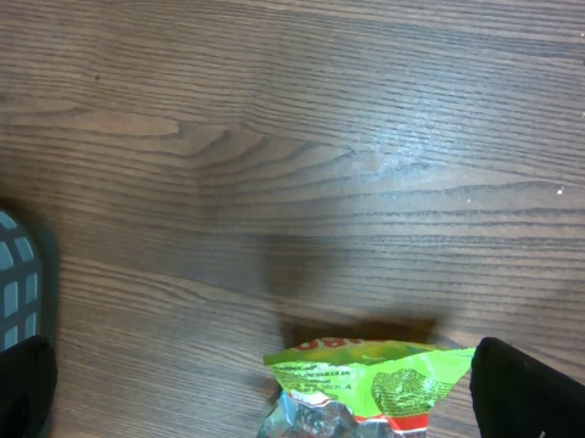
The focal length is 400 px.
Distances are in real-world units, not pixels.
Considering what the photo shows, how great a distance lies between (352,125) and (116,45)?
190 mm

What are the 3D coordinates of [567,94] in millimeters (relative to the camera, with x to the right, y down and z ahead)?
(186, -85, 285)

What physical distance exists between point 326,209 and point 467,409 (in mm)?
193

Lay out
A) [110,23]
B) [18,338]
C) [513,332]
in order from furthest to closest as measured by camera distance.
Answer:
[513,332] → [110,23] → [18,338]

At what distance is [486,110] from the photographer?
0.288 metres

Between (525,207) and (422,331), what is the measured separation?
0.117 meters

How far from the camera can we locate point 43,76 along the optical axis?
296mm

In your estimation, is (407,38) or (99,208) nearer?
(407,38)

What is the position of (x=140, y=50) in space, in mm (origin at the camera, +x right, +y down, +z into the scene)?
(-116, -128, 291)

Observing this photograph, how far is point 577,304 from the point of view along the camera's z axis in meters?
0.305

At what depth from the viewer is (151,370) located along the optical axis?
1.074 ft

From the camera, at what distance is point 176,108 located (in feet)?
0.972

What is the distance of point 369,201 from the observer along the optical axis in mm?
300

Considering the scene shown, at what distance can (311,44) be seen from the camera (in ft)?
0.939

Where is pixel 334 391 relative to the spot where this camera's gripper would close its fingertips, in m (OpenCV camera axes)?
(0.036, 0.079, 0.166)

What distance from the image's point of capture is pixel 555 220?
297 millimetres

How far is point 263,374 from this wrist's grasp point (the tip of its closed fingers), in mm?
247

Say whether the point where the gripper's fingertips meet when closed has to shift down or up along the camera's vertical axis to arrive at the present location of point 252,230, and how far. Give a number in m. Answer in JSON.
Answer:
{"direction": "up", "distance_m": 0.025}

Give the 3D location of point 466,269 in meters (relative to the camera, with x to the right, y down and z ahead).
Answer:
(0.128, 0.038, 0.305)

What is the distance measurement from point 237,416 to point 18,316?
0.618 feet

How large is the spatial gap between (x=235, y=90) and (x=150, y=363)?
0.770 feet

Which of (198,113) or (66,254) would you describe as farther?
(66,254)

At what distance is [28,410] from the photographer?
0.263 feet

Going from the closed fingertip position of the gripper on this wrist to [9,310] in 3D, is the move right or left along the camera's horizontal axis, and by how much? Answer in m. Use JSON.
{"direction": "left", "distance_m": 0.175}

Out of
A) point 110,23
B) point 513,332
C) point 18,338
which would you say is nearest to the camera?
point 18,338

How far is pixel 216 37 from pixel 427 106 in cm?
16.1
